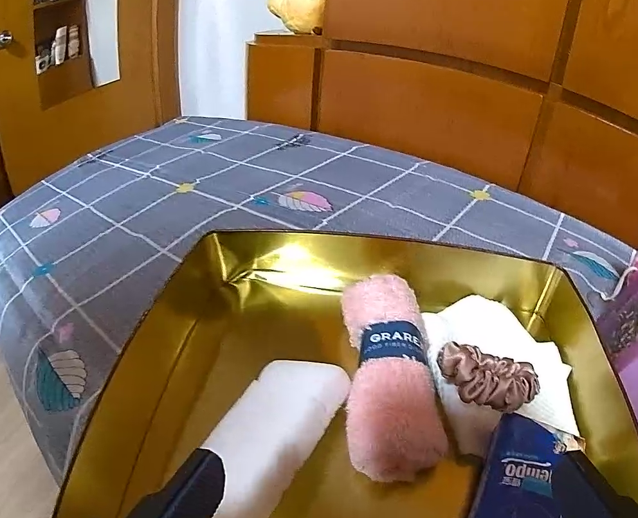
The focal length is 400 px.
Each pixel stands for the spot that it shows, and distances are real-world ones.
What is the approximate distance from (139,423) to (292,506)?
10.3 centimetres

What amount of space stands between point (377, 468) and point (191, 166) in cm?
51.2

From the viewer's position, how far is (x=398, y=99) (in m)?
0.589

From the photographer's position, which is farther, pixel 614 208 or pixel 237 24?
pixel 237 24

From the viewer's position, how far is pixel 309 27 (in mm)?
669

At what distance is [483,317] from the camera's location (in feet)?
0.879

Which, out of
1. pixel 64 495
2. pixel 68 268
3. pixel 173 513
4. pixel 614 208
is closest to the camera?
pixel 173 513

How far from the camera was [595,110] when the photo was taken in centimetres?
40.2

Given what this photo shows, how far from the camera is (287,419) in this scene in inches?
6.98

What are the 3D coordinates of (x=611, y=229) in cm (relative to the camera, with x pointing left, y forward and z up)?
(-40.1, 44.5, 6.1)

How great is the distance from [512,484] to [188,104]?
6.606ft

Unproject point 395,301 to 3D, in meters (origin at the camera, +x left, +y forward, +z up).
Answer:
(-0.045, 0.231, -0.025)

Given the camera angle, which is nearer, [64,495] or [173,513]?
[173,513]

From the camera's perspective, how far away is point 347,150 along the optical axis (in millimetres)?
592

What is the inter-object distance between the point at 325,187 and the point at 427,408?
0.344 meters

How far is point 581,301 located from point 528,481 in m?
0.141

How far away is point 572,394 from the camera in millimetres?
215

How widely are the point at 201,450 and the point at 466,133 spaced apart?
0.563 m

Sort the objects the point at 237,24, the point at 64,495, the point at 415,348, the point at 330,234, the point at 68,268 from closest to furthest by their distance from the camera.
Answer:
the point at 64,495 < the point at 415,348 < the point at 330,234 < the point at 68,268 < the point at 237,24

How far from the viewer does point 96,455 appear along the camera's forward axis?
0.518 ft

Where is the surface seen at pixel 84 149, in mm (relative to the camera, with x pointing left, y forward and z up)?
(1059, 1508, 535)

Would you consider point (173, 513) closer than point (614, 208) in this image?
Yes

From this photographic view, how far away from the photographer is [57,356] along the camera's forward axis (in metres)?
0.262
